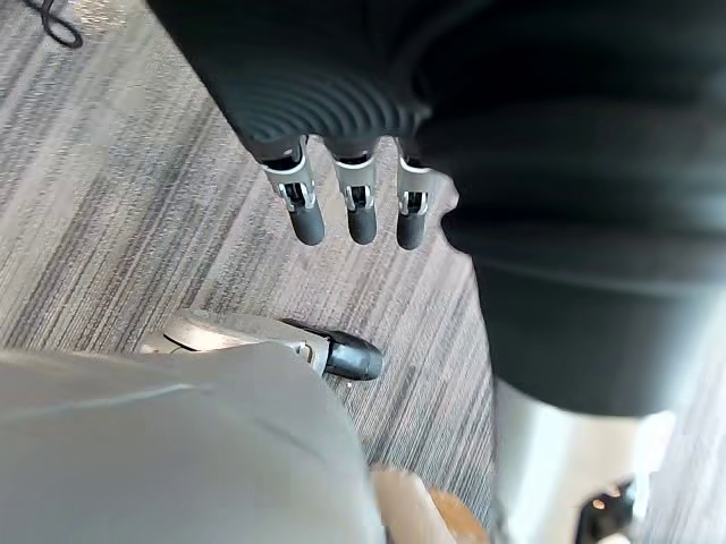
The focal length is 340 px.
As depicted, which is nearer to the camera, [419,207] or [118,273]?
[419,207]

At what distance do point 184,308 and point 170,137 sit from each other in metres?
0.270

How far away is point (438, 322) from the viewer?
1.997ft

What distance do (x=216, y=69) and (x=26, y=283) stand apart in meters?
0.640

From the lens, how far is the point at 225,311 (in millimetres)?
543

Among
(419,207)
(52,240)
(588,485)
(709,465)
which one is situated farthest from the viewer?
(709,465)

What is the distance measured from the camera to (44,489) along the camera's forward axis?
5.30 inches

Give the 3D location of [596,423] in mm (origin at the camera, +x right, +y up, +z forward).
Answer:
(41, -26, 63)

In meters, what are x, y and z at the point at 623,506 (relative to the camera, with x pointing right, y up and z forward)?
(0.050, -0.044, 0.068)

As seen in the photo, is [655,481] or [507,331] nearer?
[507,331]

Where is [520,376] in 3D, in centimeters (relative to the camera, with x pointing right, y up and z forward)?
(3.0, -1.9, 6.9)

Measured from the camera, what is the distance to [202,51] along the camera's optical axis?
6.7 cm

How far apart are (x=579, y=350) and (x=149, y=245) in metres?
0.608

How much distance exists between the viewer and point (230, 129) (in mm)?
558

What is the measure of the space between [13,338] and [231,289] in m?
0.309

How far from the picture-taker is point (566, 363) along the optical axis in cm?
6.2

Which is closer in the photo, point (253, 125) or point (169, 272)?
point (253, 125)

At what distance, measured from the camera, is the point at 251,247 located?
0.555 meters

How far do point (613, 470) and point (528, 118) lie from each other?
65 millimetres

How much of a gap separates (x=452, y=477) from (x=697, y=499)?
50.7 cm

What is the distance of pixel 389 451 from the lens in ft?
1.855

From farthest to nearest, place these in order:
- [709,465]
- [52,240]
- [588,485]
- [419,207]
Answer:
[709,465] > [52,240] > [419,207] > [588,485]

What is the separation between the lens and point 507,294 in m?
0.065
